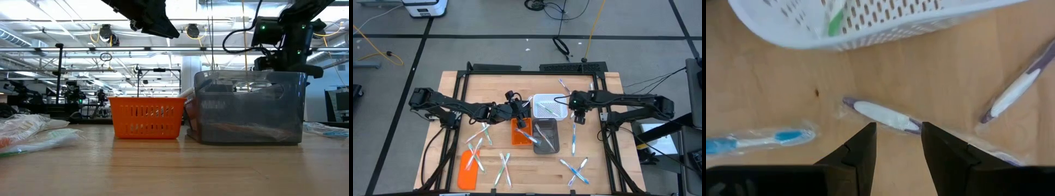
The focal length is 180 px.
Query: I need the actual distance from the purple-and-white wrapped toothbrush seen at (882,115) to the point at (905,117), not the on-screen one.
Result: Approximately 22 mm.
Query: How far does the purple-and-white wrapped toothbrush seen at (882,115) lie from the point of view of this shot?
Result: I'd say 155 mm.
Query: If I'm looking through this camera, how far away is the point at (1011,76)?
Result: Roughly 168 mm from the viewpoint.
Query: Tell me the distance between the camera and the point at (905,117).
Result: Depth: 159 mm.
Query: Compute the depth of the point at (763,93) in camera coordinates.
Result: 146 mm from the camera.
